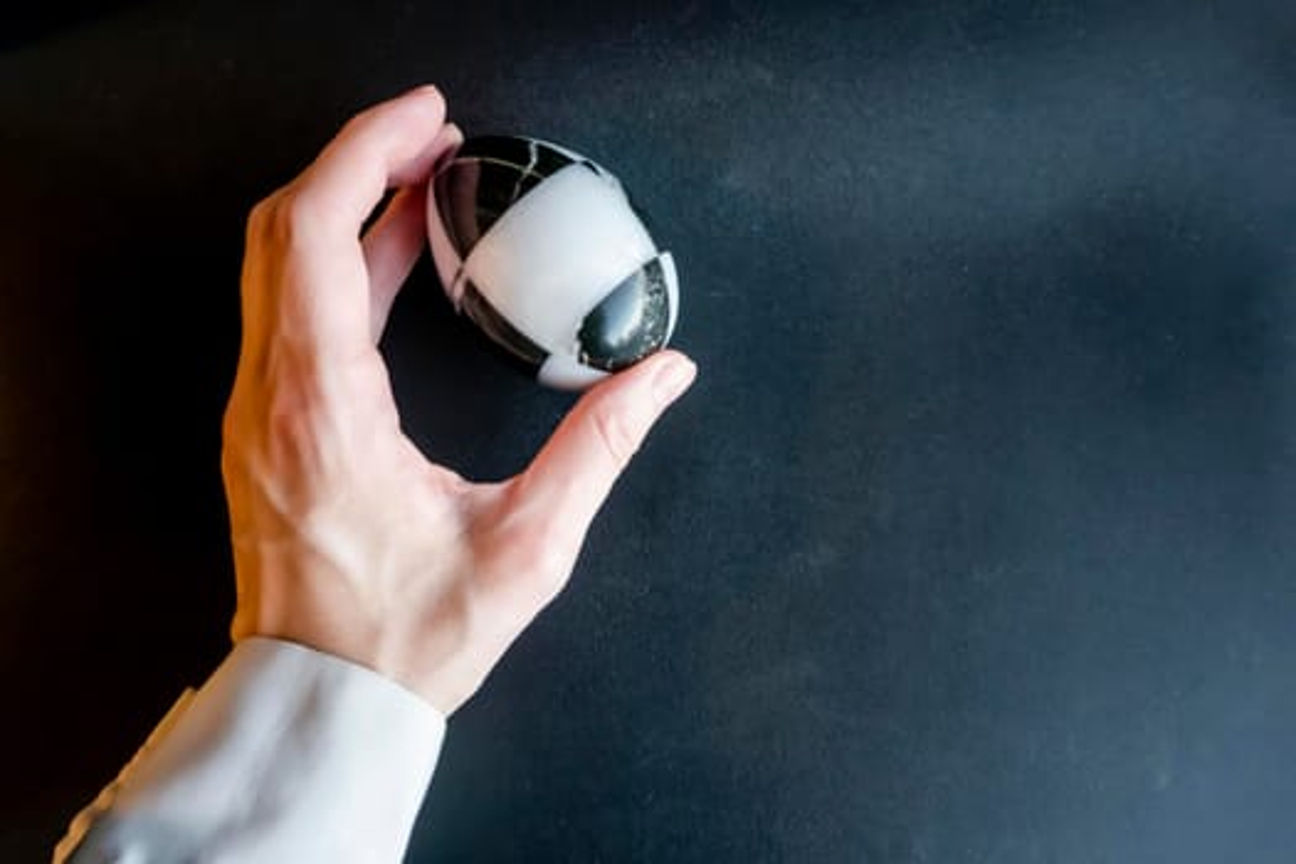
- range to the black and white egg at (x=549, y=260): 18 in
- required jaw opening for the black and white egg at (x=549, y=260): 2 in
